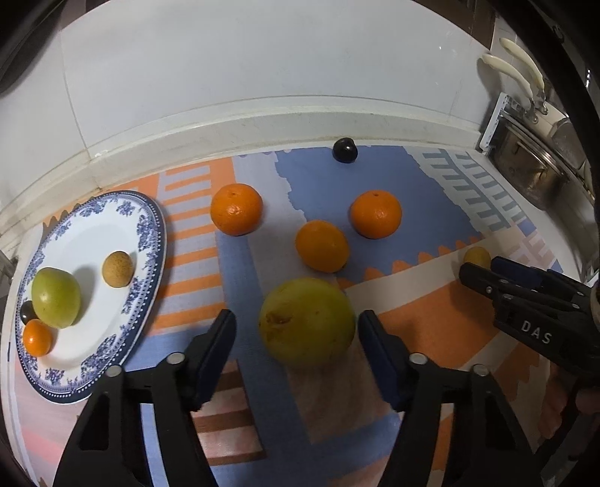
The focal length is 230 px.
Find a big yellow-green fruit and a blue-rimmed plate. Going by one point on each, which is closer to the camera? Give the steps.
Big yellow-green fruit: pixel (307, 327), depth ≈ 9.1 cm
Blue-rimmed plate: pixel (119, 220), depth ≈ 17.2 cm
Comparison: 9.1 < 17.2
Closer: big yellow-green fruit
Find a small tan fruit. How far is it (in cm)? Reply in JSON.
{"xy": [117, 268], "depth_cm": 12.6}
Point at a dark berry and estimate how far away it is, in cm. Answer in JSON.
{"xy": [344, 151], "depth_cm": 23.4}
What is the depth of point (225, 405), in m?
0.102
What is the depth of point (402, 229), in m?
0.190
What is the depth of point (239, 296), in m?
0.144
